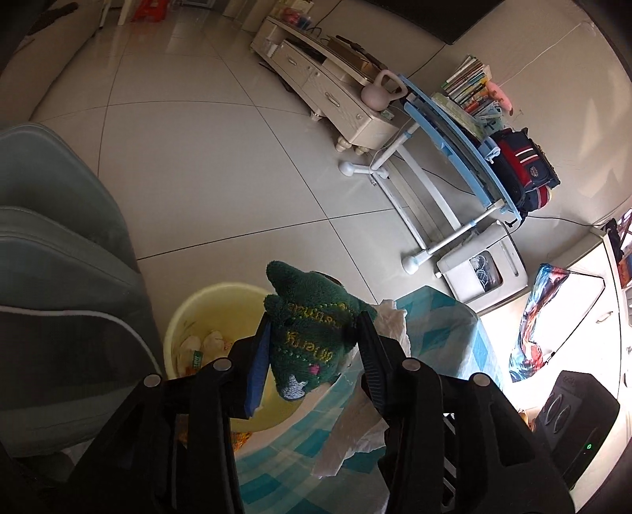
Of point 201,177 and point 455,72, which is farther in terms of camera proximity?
point 455,72

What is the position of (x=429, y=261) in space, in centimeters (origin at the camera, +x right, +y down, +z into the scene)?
(63.6, 2.4, 124.6)

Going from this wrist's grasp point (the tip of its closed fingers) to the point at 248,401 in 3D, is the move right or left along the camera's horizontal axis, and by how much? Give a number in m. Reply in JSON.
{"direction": "left", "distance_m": 0.021}

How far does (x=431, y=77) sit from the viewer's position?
1061 millimetres

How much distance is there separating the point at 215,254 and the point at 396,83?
4.333ft

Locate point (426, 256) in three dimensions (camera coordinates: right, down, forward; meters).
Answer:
(0.579, -0.004, 1.172)

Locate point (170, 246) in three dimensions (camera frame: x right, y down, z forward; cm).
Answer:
(-36.0, -2.7, 53.6)

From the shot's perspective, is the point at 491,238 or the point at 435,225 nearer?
the point at 491,238

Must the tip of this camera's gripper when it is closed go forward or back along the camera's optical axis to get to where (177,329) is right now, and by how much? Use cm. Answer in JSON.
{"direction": "forward", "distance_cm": 14.4}

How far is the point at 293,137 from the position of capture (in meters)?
1.113

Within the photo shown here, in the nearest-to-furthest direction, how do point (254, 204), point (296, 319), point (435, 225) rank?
point (296, 319)
point (254, 204)
point (435, 225)

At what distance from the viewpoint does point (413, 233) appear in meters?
1.250

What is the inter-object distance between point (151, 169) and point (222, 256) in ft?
1.226

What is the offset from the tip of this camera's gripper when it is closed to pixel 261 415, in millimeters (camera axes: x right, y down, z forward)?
(-79, 201, 171)

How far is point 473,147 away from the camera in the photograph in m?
0.682

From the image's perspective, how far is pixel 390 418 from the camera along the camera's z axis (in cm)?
6.6

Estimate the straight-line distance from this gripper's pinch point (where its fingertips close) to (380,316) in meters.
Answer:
0.056

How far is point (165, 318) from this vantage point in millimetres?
447

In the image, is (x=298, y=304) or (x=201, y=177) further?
(x=201, y=177)

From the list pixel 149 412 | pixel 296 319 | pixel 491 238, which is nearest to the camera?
pixel 149 412

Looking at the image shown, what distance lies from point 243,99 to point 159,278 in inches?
42.01

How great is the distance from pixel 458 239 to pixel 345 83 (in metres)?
1.097

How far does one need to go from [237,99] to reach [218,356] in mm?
1208

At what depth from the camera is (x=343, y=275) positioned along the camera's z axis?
828mm

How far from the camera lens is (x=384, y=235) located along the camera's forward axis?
109.8 centimetres

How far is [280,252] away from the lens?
0.723 metres

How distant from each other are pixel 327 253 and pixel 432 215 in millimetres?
863
